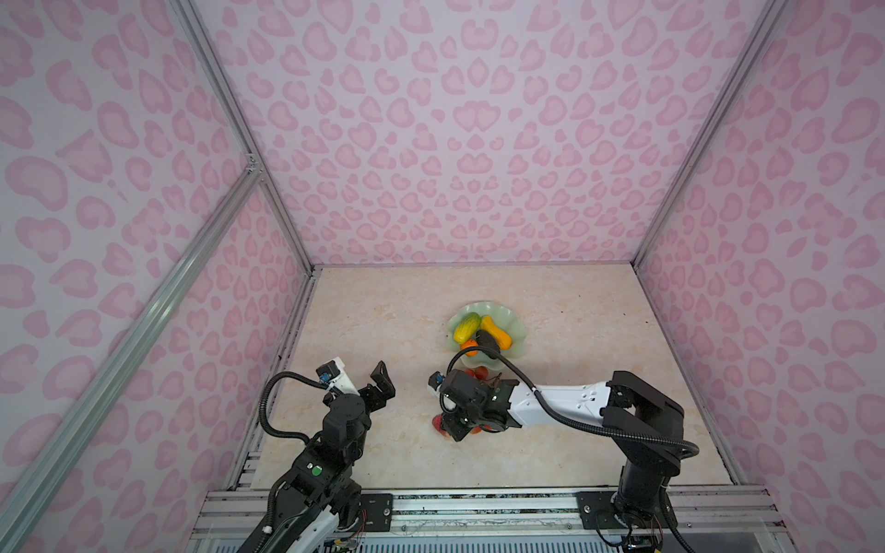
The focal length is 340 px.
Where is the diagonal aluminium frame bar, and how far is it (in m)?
(204, 236), 0.747 m
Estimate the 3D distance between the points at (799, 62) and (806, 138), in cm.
15.5
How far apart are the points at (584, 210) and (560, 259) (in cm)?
21.5
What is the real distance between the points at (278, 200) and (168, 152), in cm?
35.7
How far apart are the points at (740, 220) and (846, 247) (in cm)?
23.9
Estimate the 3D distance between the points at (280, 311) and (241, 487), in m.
0.501
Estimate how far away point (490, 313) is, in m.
1.039
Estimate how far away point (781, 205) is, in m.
0.733
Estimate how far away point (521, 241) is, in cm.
119.9
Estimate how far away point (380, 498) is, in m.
0.762
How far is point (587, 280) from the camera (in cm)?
119.8
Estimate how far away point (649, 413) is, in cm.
49.6
